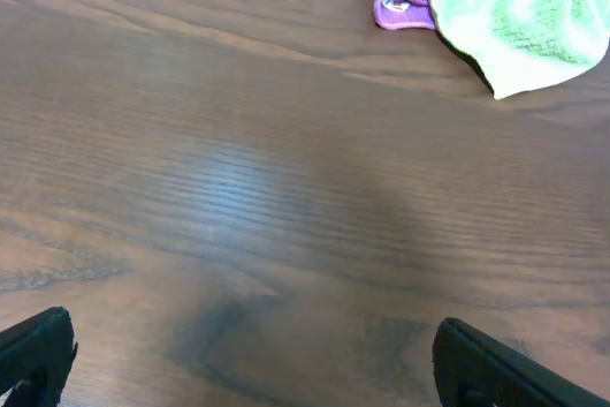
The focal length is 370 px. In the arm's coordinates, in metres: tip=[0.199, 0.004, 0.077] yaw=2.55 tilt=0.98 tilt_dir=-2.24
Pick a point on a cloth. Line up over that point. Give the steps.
Cloth: at (535, 40)
Going straight down, the gripper lands at: (229, 383)
Error right in the picture ≈ 0.243 m
Error up in the picture ≈ 0.259 m
Picture right, in the arm's axes = (cos(yaw), sin(yaw)) = (cos(2.55), sin(2.55)) = (-0.830, 0.558)
Picture up, in the arm's axes = (-sin(yaw), cos(yaw)) = (-0.558, -0.830)
Move = error right × picture right + error up × picture up = 0.243 × (-0.830, 0.558) + 0.259 × (-0.558, -0.830) = (-0.346, -0.079) m
Goal = tip + move = (0.199, 0.004) + (-0.346, -0.079) = (-0.147, -0.075) m
Distance to move = √((-0.346)² + (-0.079)²) = 0.355 m
Lined up already (within 0.02 m)? 0.355 ≥ 0.02, so no
